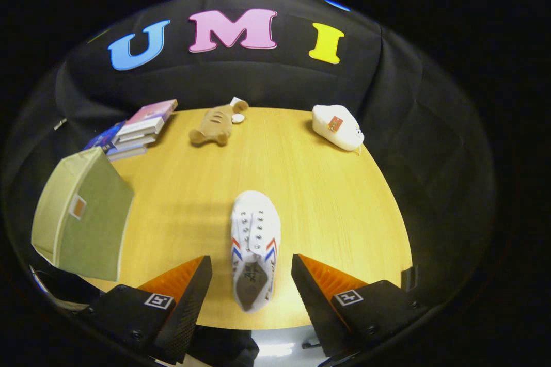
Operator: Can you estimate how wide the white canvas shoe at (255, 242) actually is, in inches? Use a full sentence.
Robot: The real-world width of the white canvas shoe at (255, 242) is close to 2.6 in.
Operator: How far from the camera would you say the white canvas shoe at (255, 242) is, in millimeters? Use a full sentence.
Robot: The white canvas shoe at (255, 242) sits 229 mm from the camera.
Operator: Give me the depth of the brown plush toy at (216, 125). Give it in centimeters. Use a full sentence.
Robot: The brown plush toy at (216, 125) is at a depth of 43.1 cm.
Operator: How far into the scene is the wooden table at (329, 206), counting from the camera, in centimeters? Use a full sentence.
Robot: Looking through the camera, the wooden table at (329, 206) is about 32.2 cm away.
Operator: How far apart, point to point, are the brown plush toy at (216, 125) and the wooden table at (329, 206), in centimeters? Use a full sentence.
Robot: The vector from the brown plush toy at (216, 125) to the wooden table at (329, 206) has a length of 37.5 cm.
